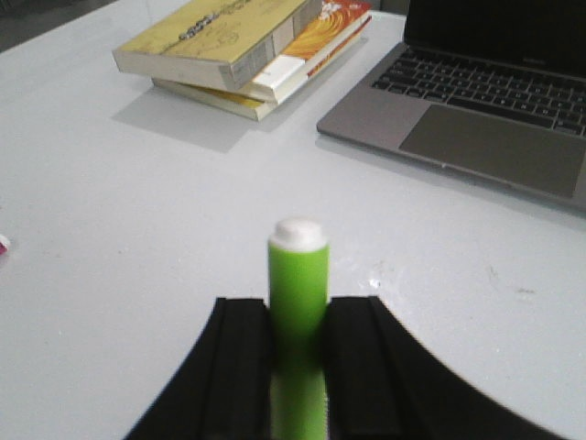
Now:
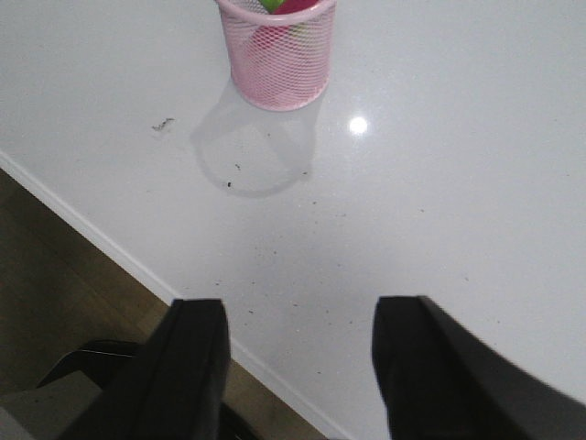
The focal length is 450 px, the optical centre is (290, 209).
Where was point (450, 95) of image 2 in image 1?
out of view
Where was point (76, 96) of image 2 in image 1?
out of view
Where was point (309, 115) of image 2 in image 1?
out of view
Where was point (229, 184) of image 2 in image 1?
out of view
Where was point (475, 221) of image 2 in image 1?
out of view
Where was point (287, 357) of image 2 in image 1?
out of view
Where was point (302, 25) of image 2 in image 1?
out of view
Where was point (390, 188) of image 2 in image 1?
out of view
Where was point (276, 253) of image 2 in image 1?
out of view
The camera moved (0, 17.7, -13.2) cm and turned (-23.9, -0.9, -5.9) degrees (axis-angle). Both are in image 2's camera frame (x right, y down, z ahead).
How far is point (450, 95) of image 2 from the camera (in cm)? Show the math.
In image 1: out of view, so can't triangulate
Depth: about 36.9 cm
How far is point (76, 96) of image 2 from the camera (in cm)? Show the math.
In image 1: out of view, so can't triangulate
Depth: about 36.9 cm
